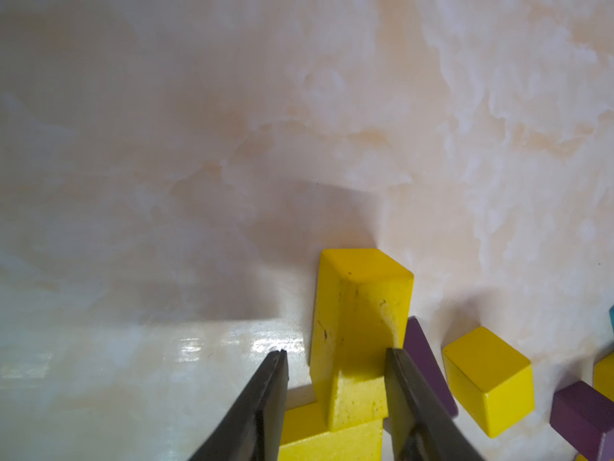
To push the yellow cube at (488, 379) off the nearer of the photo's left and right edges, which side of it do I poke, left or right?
left

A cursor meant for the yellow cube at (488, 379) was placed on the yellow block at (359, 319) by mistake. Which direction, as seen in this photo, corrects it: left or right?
right

